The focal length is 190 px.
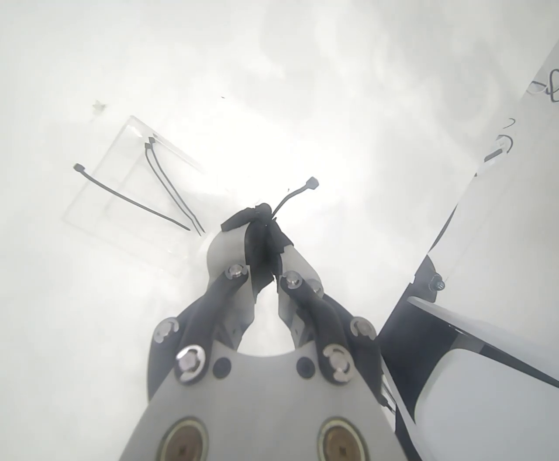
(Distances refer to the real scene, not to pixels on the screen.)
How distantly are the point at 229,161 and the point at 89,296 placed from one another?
19.3 centimetres

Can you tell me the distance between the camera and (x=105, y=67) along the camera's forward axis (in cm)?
16.8

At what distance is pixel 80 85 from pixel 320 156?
23.1 centimetres

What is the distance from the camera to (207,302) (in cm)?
8.1

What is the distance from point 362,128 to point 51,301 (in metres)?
0.373

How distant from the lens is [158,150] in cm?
18.6

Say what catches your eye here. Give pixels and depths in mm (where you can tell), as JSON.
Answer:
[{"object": "white tabletop", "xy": [357, 87], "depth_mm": 221}, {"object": "flat clear sheet", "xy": [122, 156]}, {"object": "thin dark zip tie", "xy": [291, 194]}]

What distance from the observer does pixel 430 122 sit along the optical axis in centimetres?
24.9

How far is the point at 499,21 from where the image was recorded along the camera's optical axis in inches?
9.79

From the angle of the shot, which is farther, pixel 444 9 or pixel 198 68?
pixel 444 9

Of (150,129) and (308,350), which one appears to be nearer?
(308,350)

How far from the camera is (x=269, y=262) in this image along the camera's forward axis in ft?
0.385

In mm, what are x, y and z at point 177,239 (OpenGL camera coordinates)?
(-95, -11, -203)

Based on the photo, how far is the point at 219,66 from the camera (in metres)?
0.187

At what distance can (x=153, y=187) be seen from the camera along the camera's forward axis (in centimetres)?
19.0

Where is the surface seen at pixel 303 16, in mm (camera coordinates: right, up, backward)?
(35, 215, -197)

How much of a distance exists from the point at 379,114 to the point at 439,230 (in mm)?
186

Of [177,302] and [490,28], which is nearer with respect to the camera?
[177,302]
